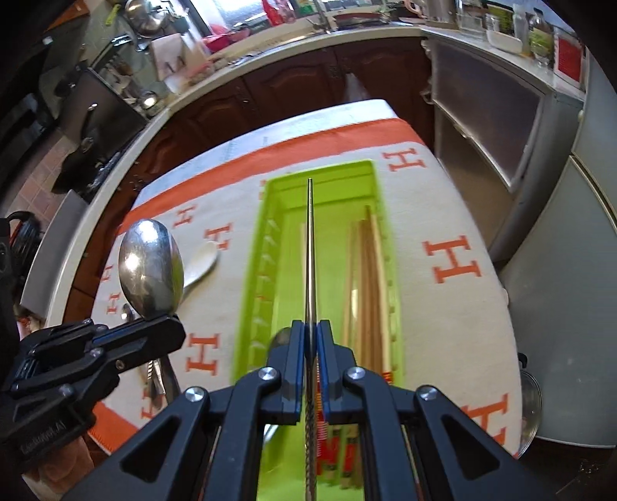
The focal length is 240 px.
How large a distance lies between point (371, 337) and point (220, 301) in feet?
0.539

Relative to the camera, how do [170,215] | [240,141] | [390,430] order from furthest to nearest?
[240,141] → [170,215] → [390,430]

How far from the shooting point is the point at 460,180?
756 millimetres

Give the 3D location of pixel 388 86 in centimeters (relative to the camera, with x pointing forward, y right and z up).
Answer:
(70.5, 32.0, 72.0)

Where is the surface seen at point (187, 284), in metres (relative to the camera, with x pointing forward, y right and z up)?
(0.270, -0.154, -0.025)

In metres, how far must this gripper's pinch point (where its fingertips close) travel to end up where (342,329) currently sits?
0.068

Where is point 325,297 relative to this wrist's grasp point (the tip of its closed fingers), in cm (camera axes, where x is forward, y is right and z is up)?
(7.9, 1.3, 0.8)

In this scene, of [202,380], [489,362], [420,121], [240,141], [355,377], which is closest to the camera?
[355,377]

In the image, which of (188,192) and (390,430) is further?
(188,192)

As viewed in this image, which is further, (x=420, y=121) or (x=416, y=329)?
(x=420, y=121)

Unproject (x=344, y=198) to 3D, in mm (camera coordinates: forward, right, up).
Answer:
(251, 39, 74)

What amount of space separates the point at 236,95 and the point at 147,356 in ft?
3.239

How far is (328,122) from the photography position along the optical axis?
36.6 cm

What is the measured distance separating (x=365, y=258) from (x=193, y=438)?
0.191 metres

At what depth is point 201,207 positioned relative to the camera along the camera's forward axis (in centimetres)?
34.8

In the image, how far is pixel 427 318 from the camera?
172 millimetres

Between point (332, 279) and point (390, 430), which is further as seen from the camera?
point (332, 279)

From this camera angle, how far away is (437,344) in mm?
159

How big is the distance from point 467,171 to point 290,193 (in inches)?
30.71

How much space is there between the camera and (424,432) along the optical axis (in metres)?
0.052

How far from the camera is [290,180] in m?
0.241

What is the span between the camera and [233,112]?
797 mm

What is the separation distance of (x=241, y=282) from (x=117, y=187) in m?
0.631

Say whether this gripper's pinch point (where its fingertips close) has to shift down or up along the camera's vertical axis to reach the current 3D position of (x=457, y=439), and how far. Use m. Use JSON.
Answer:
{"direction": "down", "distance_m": 0.019}

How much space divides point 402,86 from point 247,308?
101.3 centimetres

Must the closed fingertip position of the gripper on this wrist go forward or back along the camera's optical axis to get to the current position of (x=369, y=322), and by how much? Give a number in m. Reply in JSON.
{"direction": "forward", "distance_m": 0.051}

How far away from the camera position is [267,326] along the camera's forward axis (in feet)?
0.657
